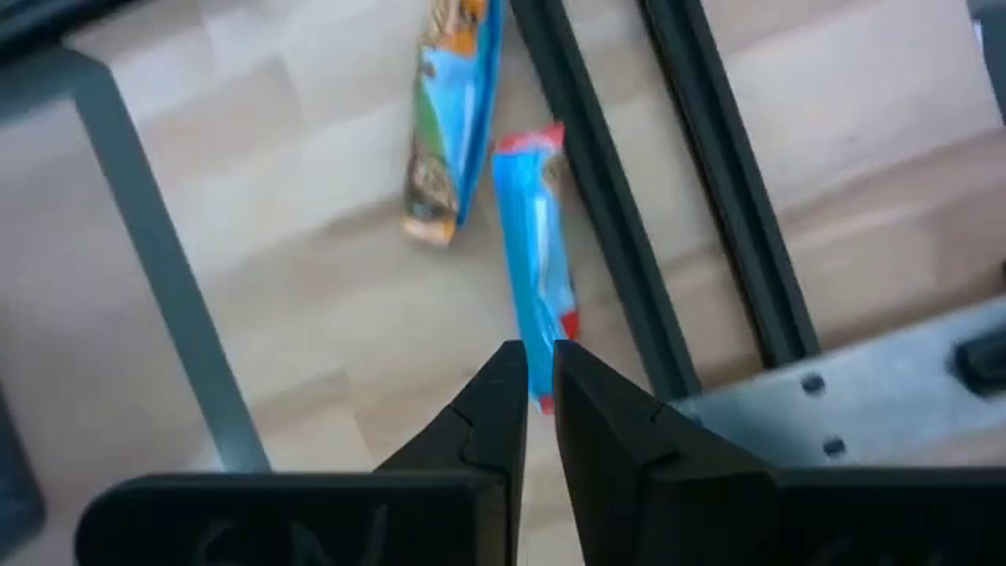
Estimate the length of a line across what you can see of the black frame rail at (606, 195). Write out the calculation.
Real span ≈ 2.1 cm
Edge pixels: (585, 204), (630, 187)
Span in pixels = √((630 − 585)² + (204 − 187)²) = 48 px
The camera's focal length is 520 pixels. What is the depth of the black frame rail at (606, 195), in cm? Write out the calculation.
Distance = focal length × real span / span in pixels = 520 × 2.1 / 48 = 22.8 cm
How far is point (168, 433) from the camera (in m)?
0.287
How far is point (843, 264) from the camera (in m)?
0.240
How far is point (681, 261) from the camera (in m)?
0.249
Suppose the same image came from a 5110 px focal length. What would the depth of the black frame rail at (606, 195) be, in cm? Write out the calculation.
Distance = focal length × real span / span in pixels = 5110 × 2.1 / 48 = 223.6 cm
